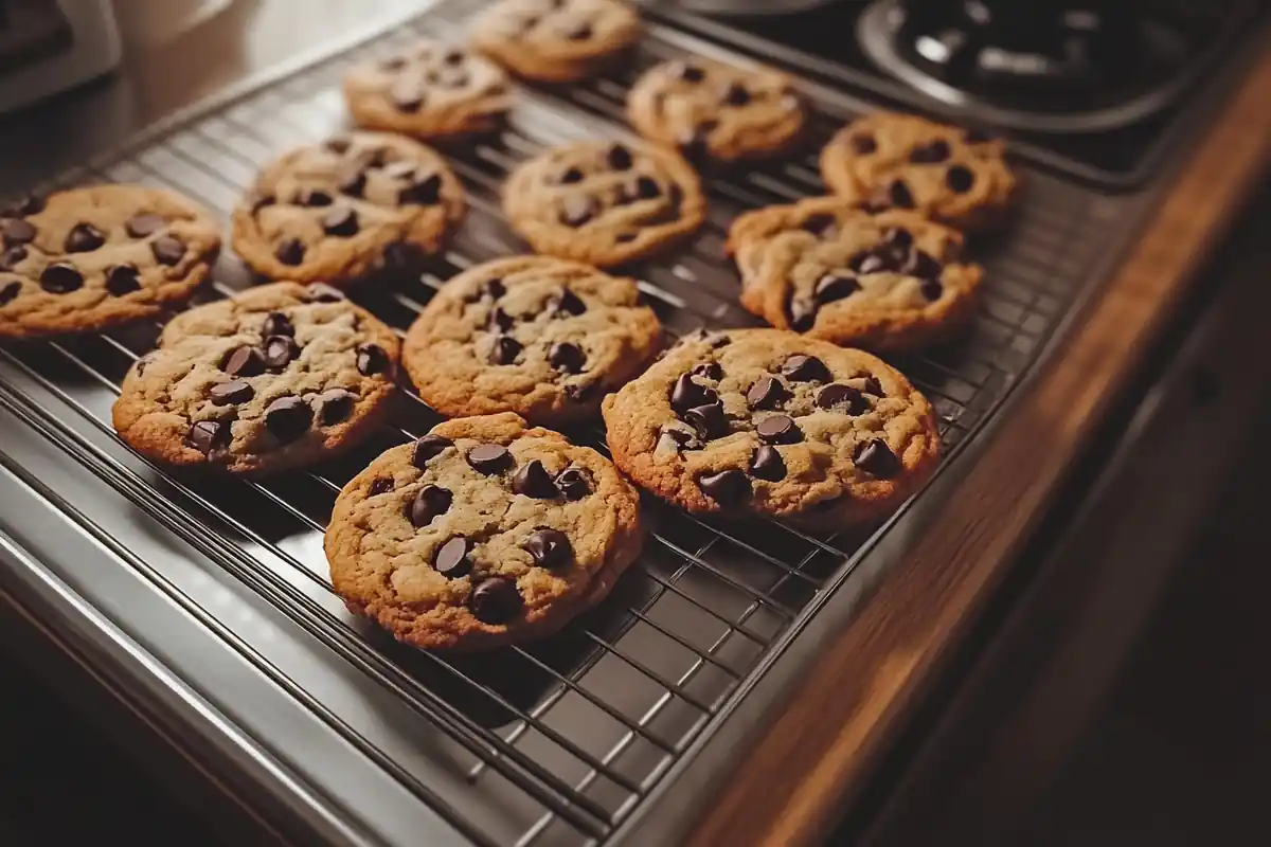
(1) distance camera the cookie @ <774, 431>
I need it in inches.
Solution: 17.0 inches
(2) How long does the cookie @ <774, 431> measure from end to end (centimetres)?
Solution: 8.3 centimetres
